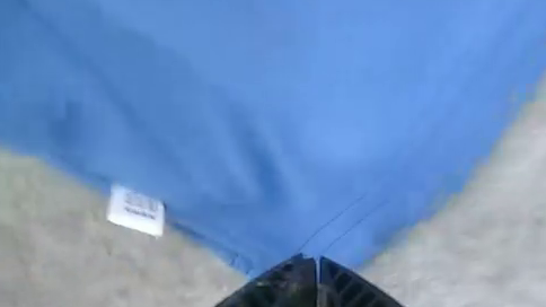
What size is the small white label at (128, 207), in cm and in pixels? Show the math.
True size ~ 1.9 cm
Opposite edges: (108, 201), (164, 220)
Size in the image = sqrt((164 - 108)**2 + (220 - 201)**2) = 59 px
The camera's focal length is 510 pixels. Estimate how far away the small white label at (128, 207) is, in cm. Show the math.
Distance from the camera = focal length * true size / size in the image = 510 * 1.9 / 59 = 16.4 cm
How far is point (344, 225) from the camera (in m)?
0.170
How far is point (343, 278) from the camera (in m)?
0.127
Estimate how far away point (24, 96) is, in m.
0.162
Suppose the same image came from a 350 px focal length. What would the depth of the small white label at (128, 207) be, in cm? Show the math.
Distance from the camera = focal length * true size / size in the image = 350 * 1.9 / 59 = 11.3 cm
